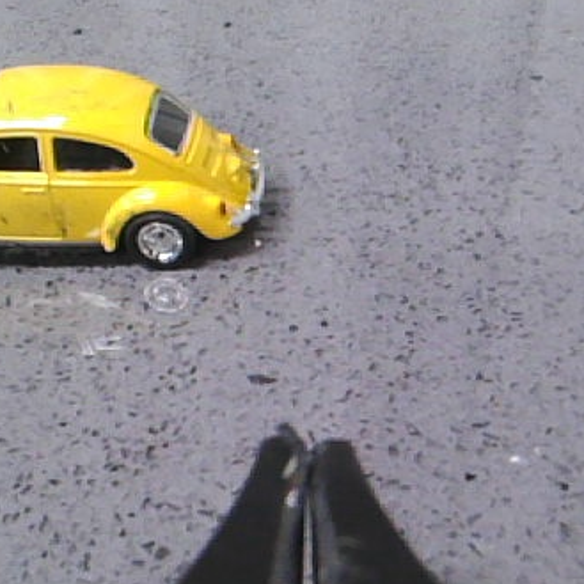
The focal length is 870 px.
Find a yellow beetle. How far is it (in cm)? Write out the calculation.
Pixel: (50, 169)
Endpoints: (45, 243), (49, 66)
Apparent span = √((49 - 45)² + (243 - 66)²) = 177 px
Actual span ≈ 4.8 cm
Distance = focal length × actual span / apparent span = 870 × 4.8 / 177 = 23.6 cm
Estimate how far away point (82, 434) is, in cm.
18.3
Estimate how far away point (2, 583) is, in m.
0.155
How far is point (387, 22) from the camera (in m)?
0.365
